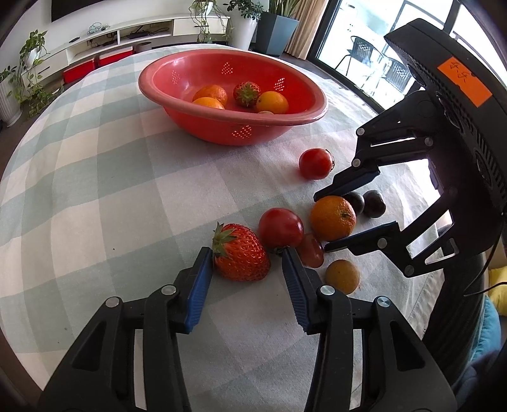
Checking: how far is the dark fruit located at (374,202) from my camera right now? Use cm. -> 17.6 cm
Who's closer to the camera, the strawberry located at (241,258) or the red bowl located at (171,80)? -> the strawberry
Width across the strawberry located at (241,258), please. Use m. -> 0.034 m
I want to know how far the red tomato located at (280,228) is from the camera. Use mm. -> 132 mm
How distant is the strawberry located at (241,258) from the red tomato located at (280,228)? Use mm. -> 36 mm
